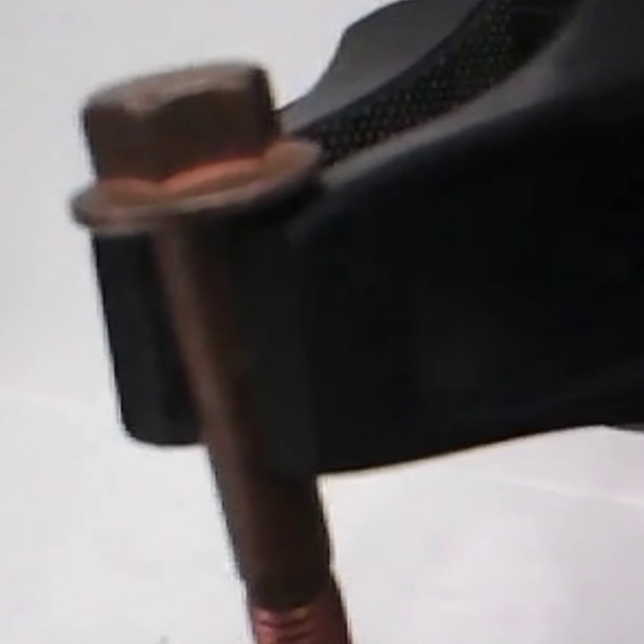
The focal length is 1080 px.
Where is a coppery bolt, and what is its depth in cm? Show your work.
Location: (159, 126)
Edge pixels: (88, 144), (270, 101)
Apparent size = √((270 − 88)² + (144 − 101)²) = 187 px
Actual size ≈ 1.5 cm
Depth = focal length × actual size / apparent size = 1080 × 1.5 / 187 = 8.7 cm
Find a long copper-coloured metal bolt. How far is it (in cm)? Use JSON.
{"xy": [192, 152], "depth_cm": 8.5}
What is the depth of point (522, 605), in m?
0.599
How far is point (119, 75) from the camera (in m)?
0.750
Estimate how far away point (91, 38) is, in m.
0.745
